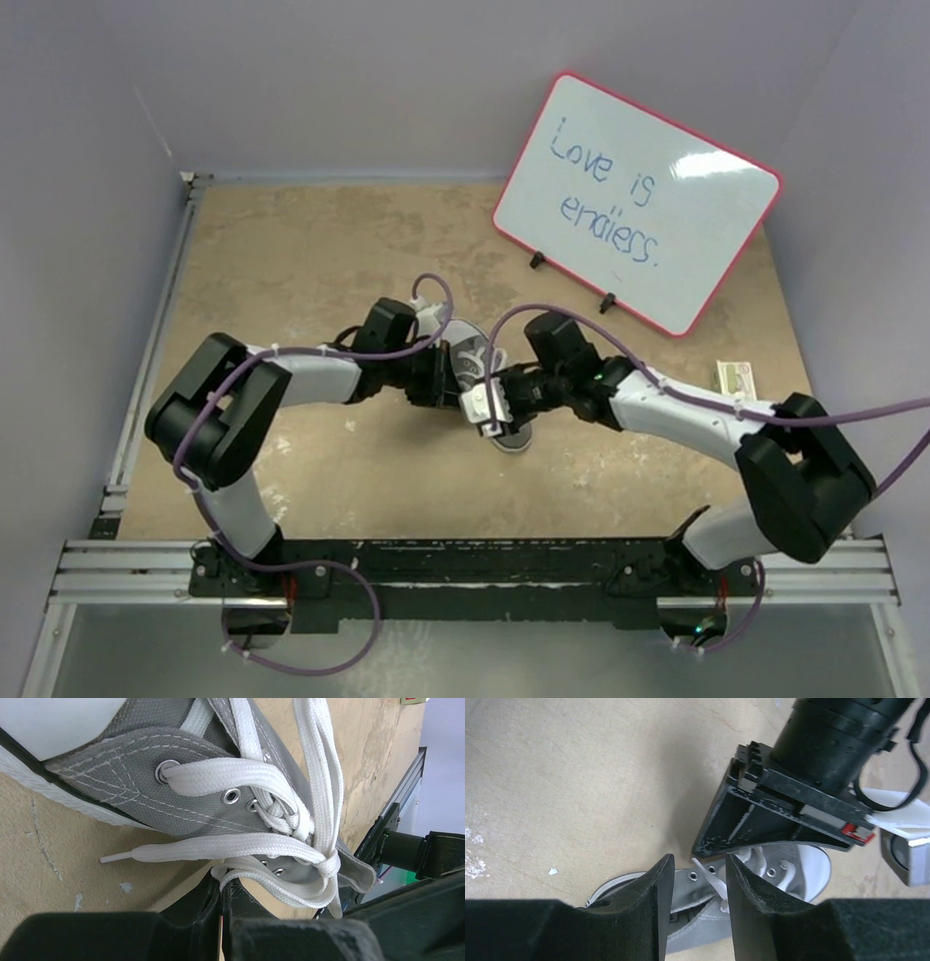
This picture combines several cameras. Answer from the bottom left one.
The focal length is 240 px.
Along the camera's viewing axis, the point at 154,824 is nine centimetres out.
The point at 298,848 has a depth from the camera of ten centimetres.
The point at 85,849 is at a depth of eleven centimetres.
